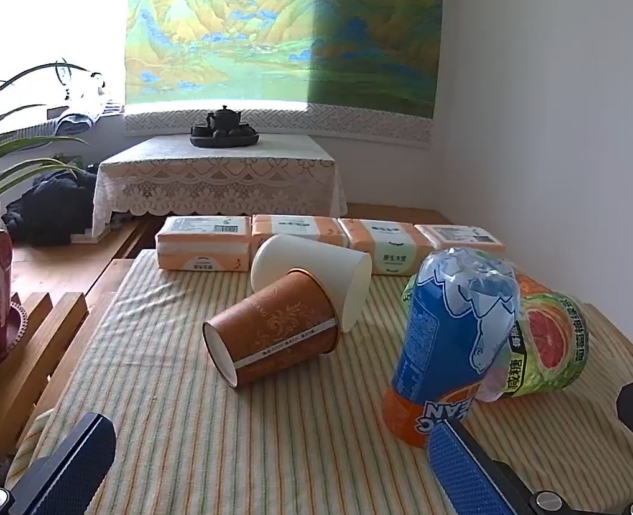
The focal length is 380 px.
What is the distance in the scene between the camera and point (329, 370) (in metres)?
0.304

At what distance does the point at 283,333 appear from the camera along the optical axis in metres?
0.265

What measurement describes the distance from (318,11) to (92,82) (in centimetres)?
115.4

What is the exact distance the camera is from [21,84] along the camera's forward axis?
5.763ft

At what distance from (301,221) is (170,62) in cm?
147.6

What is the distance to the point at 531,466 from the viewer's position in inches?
8.65

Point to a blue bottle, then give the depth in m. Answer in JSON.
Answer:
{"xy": [449, 341], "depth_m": 0.204}

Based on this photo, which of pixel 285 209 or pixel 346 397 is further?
pixel 285 209

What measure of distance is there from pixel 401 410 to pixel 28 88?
9.012 ft

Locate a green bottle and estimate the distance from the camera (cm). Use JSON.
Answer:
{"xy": [551, 347], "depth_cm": 25.0}

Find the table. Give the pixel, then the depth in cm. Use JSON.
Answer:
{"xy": [259, 503], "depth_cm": 18.5}

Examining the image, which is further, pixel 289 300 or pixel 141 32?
pixel 141 32

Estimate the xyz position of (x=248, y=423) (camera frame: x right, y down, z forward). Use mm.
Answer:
(-46, 113, 242)

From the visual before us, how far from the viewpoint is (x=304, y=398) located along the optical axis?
0.892ft

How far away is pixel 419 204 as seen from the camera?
6.498 ft

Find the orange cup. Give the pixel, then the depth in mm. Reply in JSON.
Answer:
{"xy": [272, 326], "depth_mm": 263}

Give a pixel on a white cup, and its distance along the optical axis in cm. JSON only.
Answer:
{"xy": [339, 272], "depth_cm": 32.5}

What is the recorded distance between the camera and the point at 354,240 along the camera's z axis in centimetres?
46.0

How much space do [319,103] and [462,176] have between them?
751 millimetres

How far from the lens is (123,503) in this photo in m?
0.166

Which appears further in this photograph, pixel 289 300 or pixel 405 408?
pixel 289 300

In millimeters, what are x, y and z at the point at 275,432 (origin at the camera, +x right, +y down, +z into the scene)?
(-26, 118, 238)
